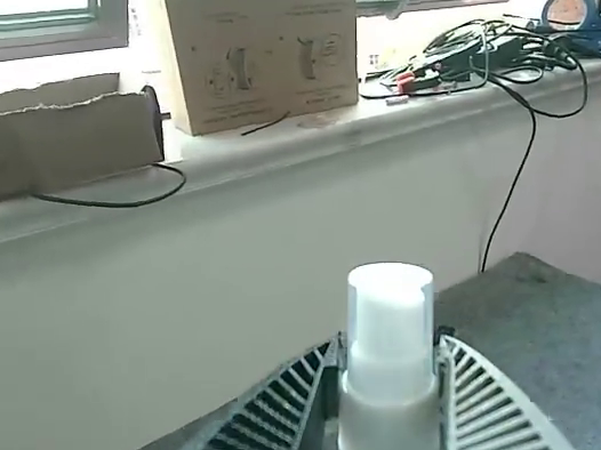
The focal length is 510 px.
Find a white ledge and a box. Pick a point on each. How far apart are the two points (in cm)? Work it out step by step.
White ledge: at (222, 159), depth ≈ 42.8 cm
Box: at (247, 62), depth ≈ 47.9 cm
Difference across the image ≈ 10.1 cm
Depth difference = 47.9 − 42.8 = 5.1 cm
Straight-line distance = √(difference across the image² + depth difference²) = √(10.1² + 5.1²) = 11.3 cm
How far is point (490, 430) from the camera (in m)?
0.095
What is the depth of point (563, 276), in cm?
72.2
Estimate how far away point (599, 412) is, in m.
0.492
